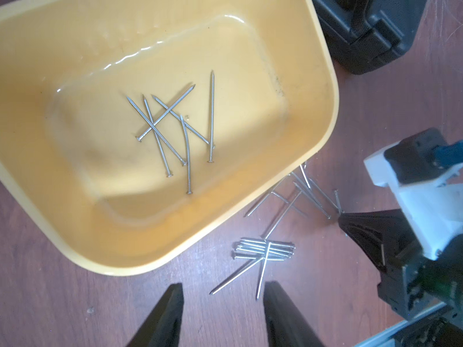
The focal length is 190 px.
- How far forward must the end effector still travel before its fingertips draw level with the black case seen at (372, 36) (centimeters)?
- Roughly 17.3 cm ahead of the tips.
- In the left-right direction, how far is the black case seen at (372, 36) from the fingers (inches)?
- Around 5.9 in to the right.
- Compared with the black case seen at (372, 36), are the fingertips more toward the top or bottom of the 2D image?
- The fingertips are closer to the bottom edge than the black case seen at (372, 36).
